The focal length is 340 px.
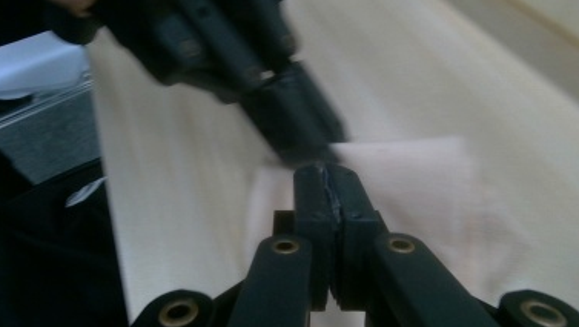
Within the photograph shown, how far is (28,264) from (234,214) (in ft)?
0.548

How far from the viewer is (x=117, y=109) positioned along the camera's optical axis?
196mm

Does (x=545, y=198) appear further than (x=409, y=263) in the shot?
Yes

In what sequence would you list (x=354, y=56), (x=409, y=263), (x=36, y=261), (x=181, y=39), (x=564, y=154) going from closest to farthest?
(x=409, y=263) → (x=181, y=39) → (x=564, y=154) → (x=354, y=56) → (x=36, y=261)

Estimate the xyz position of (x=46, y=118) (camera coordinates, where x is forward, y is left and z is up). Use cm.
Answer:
(107.7, 78.4, 14.4)

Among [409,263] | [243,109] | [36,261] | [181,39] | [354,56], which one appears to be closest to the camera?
[409,263]

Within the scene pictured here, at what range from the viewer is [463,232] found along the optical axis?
5.35 inches

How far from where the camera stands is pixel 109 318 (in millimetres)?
215

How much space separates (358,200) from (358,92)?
115 millimetres

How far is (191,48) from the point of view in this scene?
9.6cm

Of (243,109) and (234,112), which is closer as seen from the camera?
(243,109)

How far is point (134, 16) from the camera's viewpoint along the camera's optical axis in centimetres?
8.9

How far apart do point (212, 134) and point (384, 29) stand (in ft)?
0.391

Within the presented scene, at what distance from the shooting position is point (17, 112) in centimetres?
110.7

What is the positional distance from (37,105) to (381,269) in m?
1.372

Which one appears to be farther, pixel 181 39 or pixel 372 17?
pixel 372 17

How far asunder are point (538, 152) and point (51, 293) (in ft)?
0.935

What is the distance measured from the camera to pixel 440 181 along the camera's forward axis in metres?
0.148

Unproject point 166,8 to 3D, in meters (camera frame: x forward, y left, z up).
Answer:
(0.092, 0.034, 0.043)

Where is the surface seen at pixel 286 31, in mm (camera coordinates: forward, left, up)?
(120, 1, 47)

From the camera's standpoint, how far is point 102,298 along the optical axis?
0.720 feet

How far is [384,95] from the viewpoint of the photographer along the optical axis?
176mm

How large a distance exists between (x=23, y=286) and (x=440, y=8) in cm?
31.0
